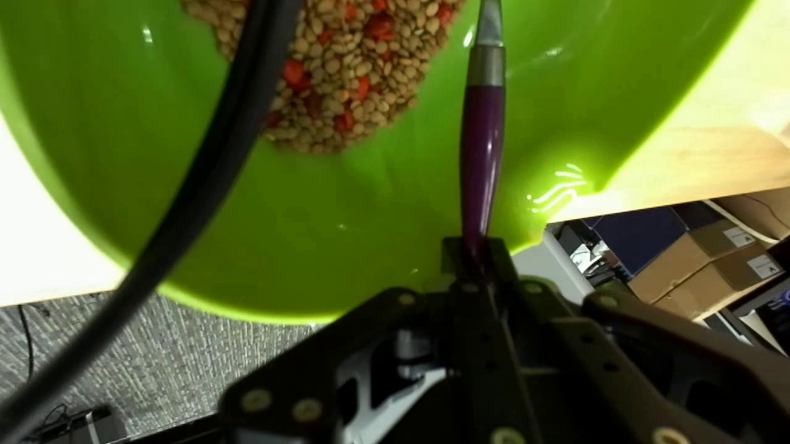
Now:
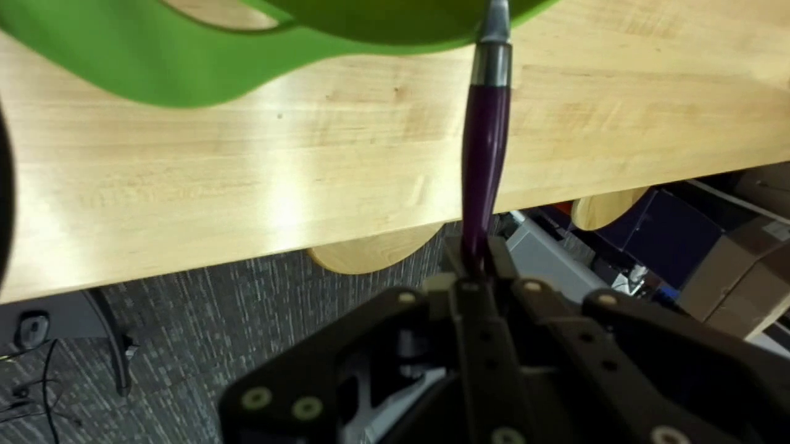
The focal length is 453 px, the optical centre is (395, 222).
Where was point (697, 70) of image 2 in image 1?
[701, 120]
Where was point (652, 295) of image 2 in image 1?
[608, 268]
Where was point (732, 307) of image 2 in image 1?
[677, 299]
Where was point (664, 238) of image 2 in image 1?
[632, 225]
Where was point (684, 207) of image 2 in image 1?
hidden
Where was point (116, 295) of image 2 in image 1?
hidden
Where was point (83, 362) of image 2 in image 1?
hidden
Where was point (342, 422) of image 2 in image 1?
on the gripper
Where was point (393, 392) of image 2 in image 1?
on the gripper
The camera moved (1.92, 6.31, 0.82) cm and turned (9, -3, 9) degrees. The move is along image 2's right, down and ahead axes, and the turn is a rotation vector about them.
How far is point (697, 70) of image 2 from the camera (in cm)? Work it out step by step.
Same point in image 1: (701, 120)
Lens distortion: small
With the camera's turn undone = (701, 120) rotated by (-9, 3, -9) degrees = (712, 142)
Disparity in y = 142 - 70 = 72 px
Pixels from centre = 142 - 222 = -80 px
Depth = (focal length · move down - pixels from centre · move ahead) / disparity = (453 · 6.31 - (-80) · 0.82) / 72 = (2858.43 - (-65.6)) / 72 = 2924.03 / 72 = 40.6 cm
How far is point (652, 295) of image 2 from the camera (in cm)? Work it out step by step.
Same point in image 1: (608, 268)
Lens distortion: small
With the camera's turn undone = (608, 268) rotated by (-9, 3, -9) degrees = (654, 306)
Disparity in y = 306 - 295 = 11 px
Pixels from centre = 306 - 222 = 84 px
Depth = (focal length · move down - pixels from centre · move ahead) / disparity = (453 · 6.31 - 84 · 0.82) / 11 = (2858.43 - 68.88) / 11 = 2789.55 / 11 = 253.6 cm
